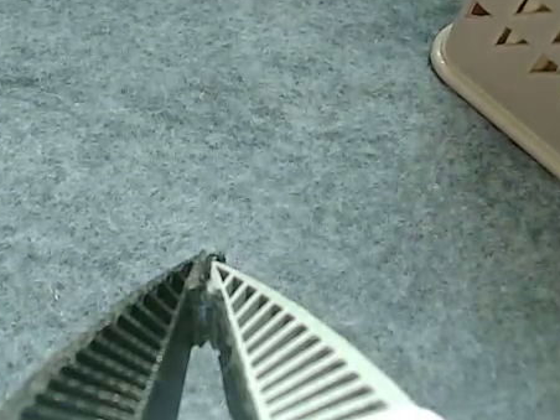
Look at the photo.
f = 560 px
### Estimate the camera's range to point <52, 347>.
17.0 centimeters

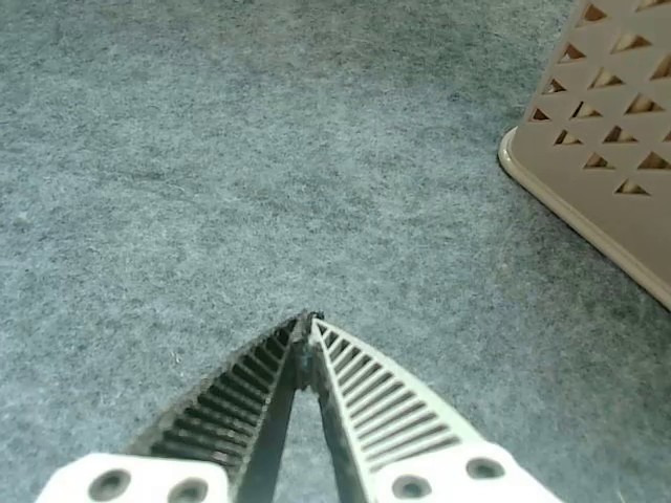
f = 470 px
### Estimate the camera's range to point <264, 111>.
23.8 centimeters

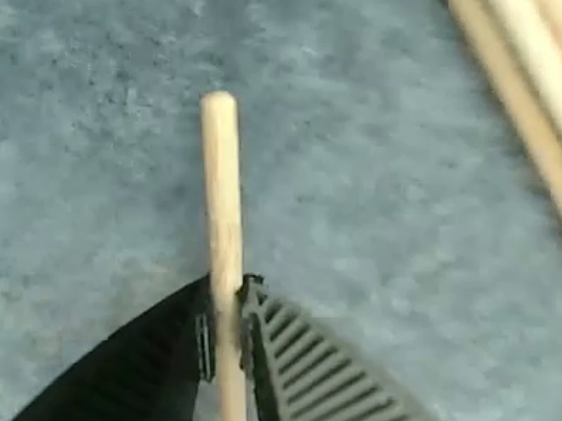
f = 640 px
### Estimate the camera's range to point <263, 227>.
12.9 centimeters

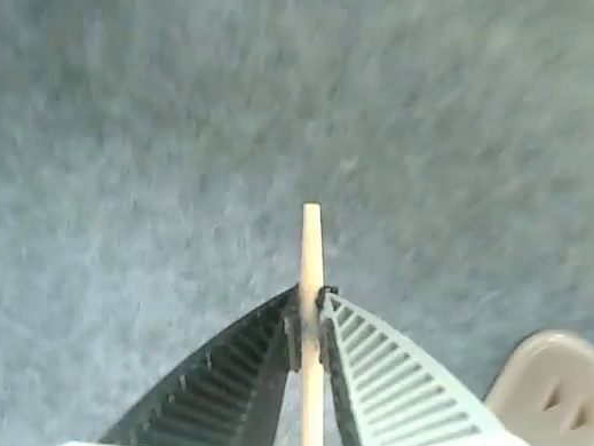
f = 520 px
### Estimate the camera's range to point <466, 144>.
20.9 centimeters

